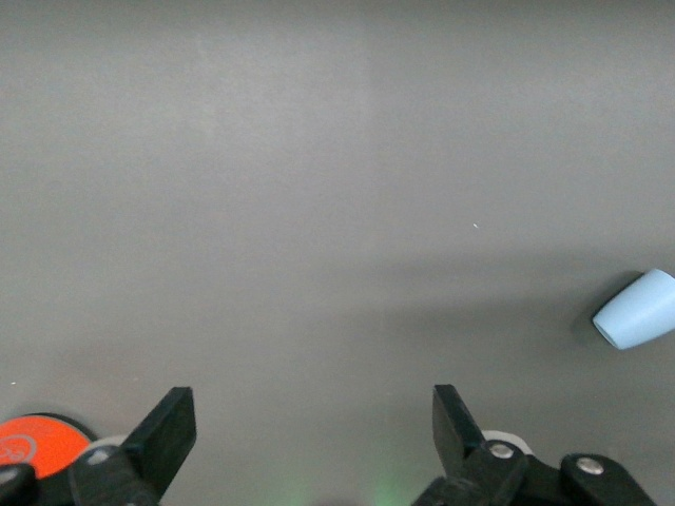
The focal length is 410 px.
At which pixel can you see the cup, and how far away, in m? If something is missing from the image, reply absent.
636,310, 0.534m
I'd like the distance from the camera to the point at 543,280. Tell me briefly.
About 0.582m from the camera.
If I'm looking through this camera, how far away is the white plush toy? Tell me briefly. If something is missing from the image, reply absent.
absent
